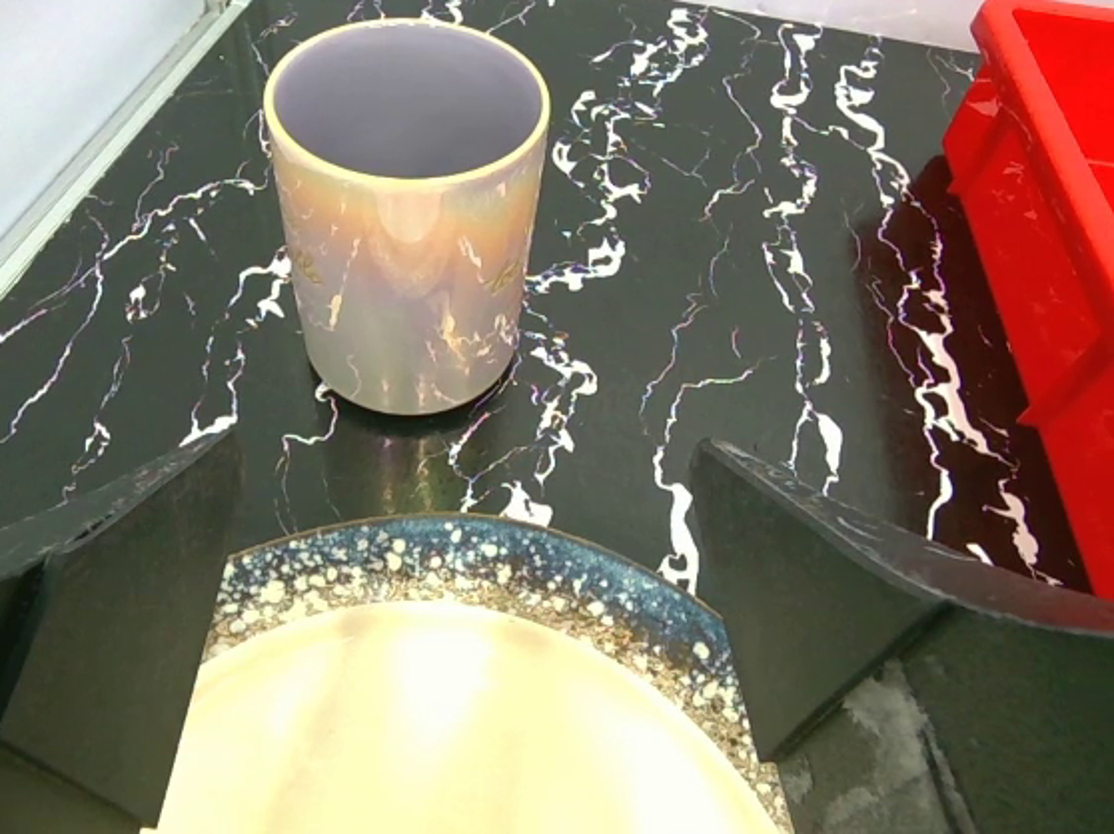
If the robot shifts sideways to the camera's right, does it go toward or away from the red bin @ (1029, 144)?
toward
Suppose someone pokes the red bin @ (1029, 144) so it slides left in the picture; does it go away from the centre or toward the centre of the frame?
toward the centre
